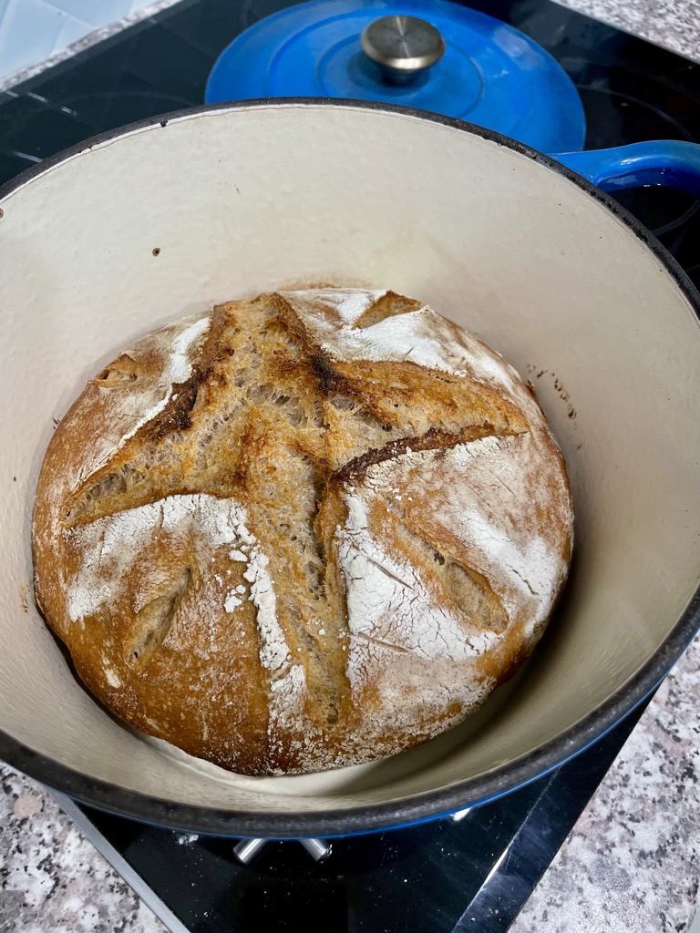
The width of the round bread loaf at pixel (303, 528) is 8.5 in.
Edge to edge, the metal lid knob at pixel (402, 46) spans 1.9 in.
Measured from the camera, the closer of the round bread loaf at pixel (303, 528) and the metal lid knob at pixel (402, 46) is the round bread loaf.
